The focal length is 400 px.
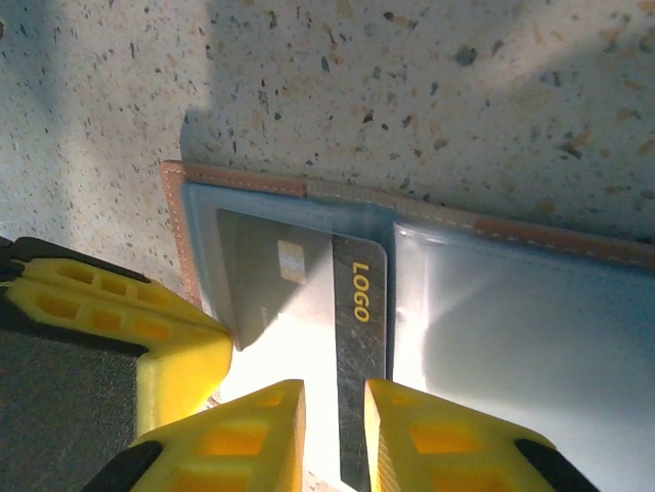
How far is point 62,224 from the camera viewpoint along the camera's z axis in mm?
210

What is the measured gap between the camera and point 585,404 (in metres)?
0.080

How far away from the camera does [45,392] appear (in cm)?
8.9

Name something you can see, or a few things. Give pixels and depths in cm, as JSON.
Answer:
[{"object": "LOGO credit card", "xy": [308, 297], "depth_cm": 10.9}]

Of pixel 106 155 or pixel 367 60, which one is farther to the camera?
pixel 106 155

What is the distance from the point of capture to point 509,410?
0.287 ft

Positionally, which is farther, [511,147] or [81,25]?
[81,25]

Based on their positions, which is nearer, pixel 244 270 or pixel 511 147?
pixel 511 147

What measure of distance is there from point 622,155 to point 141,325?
0.116m

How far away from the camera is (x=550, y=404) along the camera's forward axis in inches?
3.31

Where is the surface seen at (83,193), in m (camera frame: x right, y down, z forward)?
(-0.112, -0.026, 0.181)

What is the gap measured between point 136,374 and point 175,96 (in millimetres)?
80

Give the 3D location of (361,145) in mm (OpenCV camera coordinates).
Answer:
(7, -24, 90)

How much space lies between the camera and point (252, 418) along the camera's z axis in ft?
0.234

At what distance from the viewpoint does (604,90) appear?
0.204 ft

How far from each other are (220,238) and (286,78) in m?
0.052

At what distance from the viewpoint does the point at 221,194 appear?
0.117m

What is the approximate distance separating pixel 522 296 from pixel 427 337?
24 millimetres
